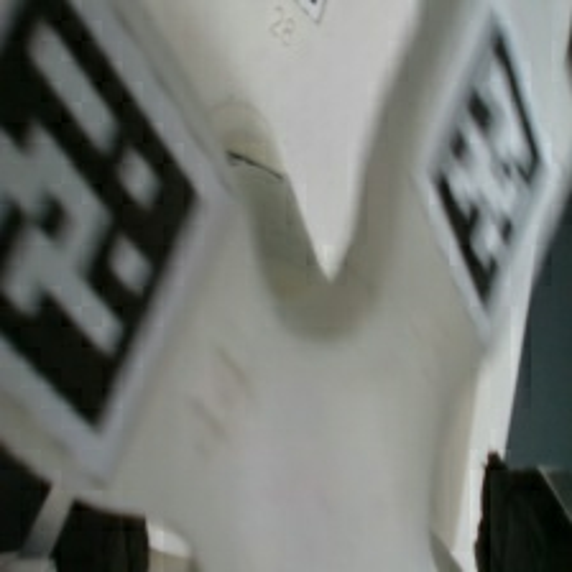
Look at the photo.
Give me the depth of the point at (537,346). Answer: 223 millimetres
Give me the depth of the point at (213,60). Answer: 163 millimetres
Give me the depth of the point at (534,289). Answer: 215 millimetres
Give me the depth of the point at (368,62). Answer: 175 millimetres
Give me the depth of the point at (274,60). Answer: 167 millimetres
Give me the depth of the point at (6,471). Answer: 185 millimetres
